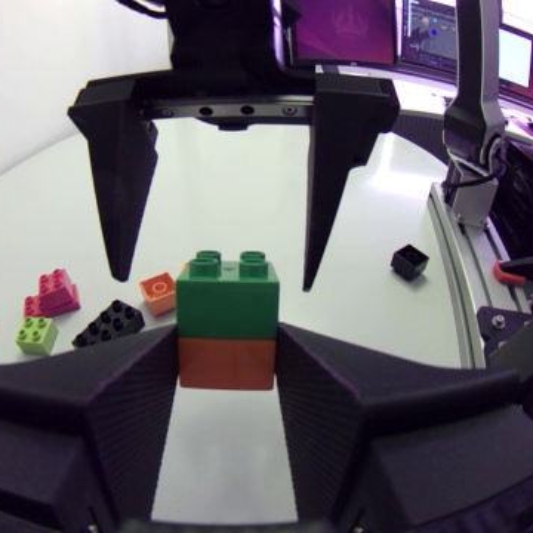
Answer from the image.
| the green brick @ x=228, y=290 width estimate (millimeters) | 32 |
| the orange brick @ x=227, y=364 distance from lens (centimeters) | 10.6 |
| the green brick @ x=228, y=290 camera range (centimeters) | 10.3 |
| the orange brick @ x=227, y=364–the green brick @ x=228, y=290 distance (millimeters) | 26 |
